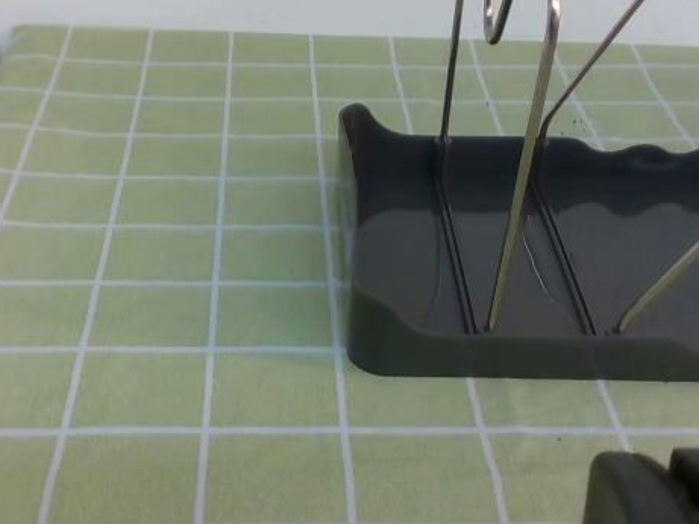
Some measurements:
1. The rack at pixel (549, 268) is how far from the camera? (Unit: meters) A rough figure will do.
Somewhere near 0.41 metres.
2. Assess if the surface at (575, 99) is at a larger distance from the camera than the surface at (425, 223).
yep
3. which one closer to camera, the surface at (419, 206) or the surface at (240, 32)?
I'd say the surface at (419, 206).
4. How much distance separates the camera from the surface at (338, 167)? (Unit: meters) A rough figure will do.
Depth: 0.45 metres.
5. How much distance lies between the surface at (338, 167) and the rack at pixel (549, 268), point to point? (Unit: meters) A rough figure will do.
I get 0.12 metres.
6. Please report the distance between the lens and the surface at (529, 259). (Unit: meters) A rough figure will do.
The depth is 0.41 metres.
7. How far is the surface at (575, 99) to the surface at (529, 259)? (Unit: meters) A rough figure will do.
Around 0.17 metres, point to point.
